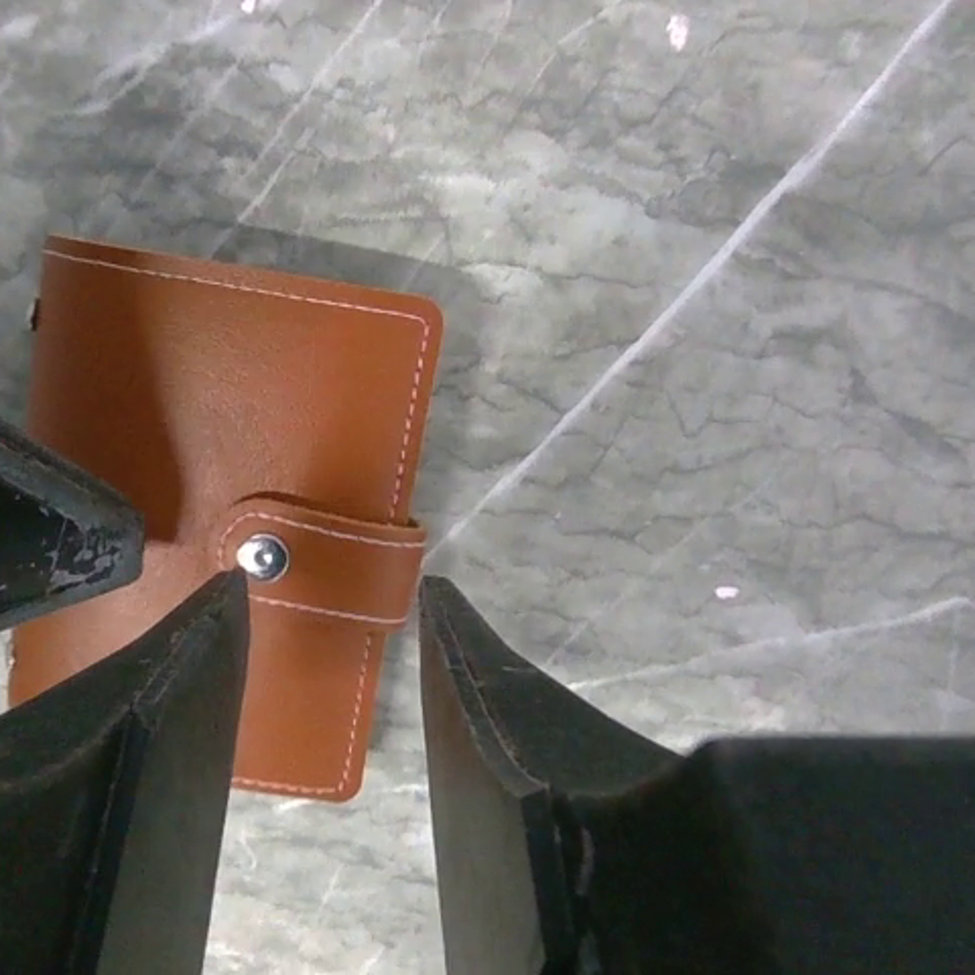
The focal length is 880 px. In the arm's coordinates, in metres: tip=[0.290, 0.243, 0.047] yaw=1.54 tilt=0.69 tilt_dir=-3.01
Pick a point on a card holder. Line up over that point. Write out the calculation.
Card holder: at (230, 380)
Going straight down, the gripper lands at: (346, 563)
Gap right in the image ≈ -0.022 m
Gap up in the image ≈ 0.033 m
Image right, in the arm's axes = (cos(yaw), sin(yaw)) = (cos(1.54), sin(1.54)) = (0.031, 1.000)
Image up, in the arm's axes = (-sin(yaw), cos(yaw)) = (-1.000, 0.031)
Move = gap right × image right + gap up × image up = -0.022 × (0.031, 1.000) + 0.033 × (-1.000, 0.031) = (-0.034, -0.021) m
New position = tip + move = (0.290, 0.243) + (-0.034, -0.021) = (0.256, 0.222) m
Distance to move = √((-0.034)² + (-0.021)²) = 0.040 m
Lined up before moving (within 0.02 m)? 0.040 ≥ 0.02, so no
